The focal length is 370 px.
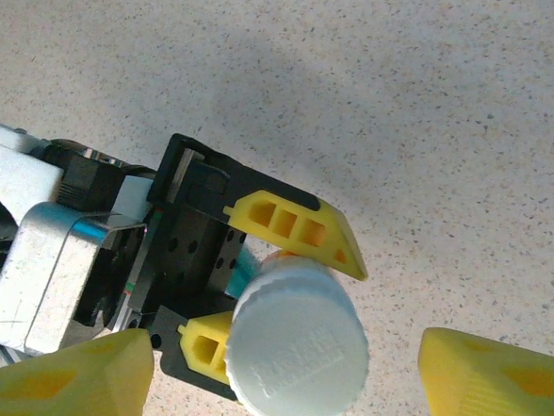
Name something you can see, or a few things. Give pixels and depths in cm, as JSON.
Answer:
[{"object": "ribbed white cap", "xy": [297, 342], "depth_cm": 10.3}]

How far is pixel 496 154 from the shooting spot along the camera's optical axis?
27.7 cm

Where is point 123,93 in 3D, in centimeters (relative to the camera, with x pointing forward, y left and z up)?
(40.7, 16.9, 12.6)

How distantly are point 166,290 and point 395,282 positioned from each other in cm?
19.3

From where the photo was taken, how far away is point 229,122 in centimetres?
35.8

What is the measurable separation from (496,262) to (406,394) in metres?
0.122

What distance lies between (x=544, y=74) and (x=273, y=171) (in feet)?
0.729

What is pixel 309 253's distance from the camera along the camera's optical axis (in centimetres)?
15.4

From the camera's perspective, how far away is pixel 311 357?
0.103m

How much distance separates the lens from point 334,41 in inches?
12.93

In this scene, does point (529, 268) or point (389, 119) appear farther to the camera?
point (389, 119)

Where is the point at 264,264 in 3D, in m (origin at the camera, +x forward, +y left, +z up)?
(0.155, 0.005, -0.024)

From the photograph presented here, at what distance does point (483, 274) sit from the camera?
273mm

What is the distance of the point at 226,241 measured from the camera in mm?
202

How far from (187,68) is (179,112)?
4.7 cm

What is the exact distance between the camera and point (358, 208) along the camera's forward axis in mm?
309

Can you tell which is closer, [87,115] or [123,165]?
[123,165]

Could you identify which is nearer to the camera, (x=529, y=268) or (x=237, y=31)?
(x=529, y=268)
